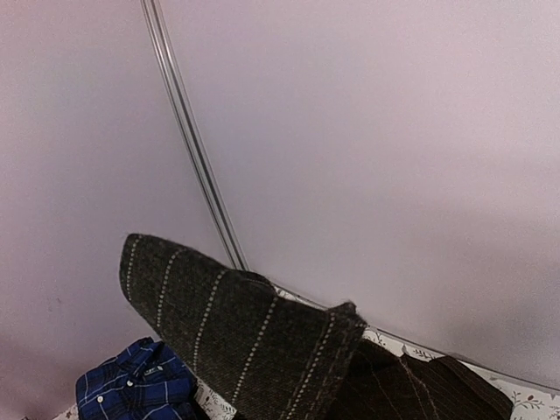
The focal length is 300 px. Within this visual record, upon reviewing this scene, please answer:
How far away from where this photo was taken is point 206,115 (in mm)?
600

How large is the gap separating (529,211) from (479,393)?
0.28 m

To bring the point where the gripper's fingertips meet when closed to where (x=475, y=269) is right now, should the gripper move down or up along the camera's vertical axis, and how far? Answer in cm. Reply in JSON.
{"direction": "down", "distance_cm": 2.8}

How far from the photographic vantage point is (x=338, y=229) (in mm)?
483

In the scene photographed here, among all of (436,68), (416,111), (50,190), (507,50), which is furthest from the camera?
(50,190)

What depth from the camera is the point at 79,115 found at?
478 mm

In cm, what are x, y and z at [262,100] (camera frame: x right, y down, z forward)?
(-3.2, -17.7, 46.7)

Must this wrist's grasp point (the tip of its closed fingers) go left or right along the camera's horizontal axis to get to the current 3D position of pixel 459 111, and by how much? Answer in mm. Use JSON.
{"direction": "right", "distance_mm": 186}

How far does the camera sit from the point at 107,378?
465mm

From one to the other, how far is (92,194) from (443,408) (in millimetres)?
722

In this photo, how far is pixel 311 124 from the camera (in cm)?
42.1

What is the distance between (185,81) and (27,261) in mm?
507

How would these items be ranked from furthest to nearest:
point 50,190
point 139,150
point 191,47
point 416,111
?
point 139,150, point 191,47, point 50,190, point 416,111

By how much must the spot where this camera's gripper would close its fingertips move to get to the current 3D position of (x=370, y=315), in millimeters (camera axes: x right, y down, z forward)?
(167, 150, 429)

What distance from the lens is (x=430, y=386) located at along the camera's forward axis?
354mm

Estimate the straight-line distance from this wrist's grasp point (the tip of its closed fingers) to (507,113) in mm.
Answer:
298

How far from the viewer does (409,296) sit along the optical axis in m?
0.43

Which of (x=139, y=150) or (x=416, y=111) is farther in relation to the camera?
(x=139, y=150)

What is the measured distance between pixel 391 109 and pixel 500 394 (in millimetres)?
442

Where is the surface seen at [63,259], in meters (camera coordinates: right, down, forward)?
(-0.445, 0.104, 0.491)

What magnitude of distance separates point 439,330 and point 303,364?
0.47 metres

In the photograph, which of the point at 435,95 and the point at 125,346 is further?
the point at 125,346

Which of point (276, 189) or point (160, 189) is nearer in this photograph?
point (276, 189)

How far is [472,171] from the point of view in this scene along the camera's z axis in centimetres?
28.2

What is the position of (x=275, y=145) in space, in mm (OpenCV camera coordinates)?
(-11, -106, 498)

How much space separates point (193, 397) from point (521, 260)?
56.5 cm

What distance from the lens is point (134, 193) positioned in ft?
1.94
